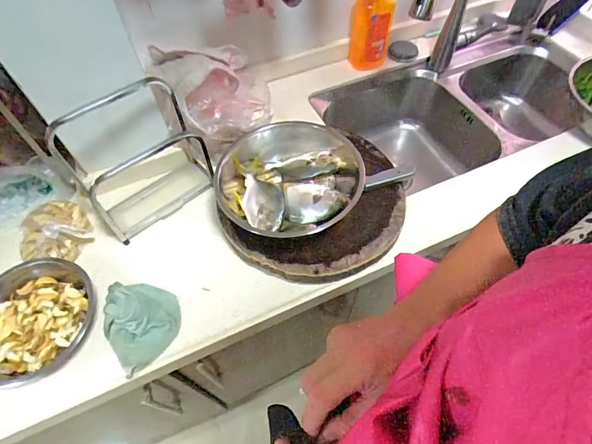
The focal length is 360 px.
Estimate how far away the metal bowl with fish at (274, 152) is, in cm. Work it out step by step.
Edge pixels: (212, 180), (365, 180)
Actual size: about 28.4 cm
Size in pixels = 365 - 212 = 153 px
Distance from the camera = focal length * actual size / size in pixels = 360 * 28.4 / 153 = 66.8 cm
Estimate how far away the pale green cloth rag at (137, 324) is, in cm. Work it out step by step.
Edge pixels: (130, 284), (130, 378)
Actual size: about 15.8 cm
Size in pixels = 378 - 284 = 94 px
Distance from the camera = focal length * actual size / size in pixels = 360 * 15.8 / 94 = 60.5 cm
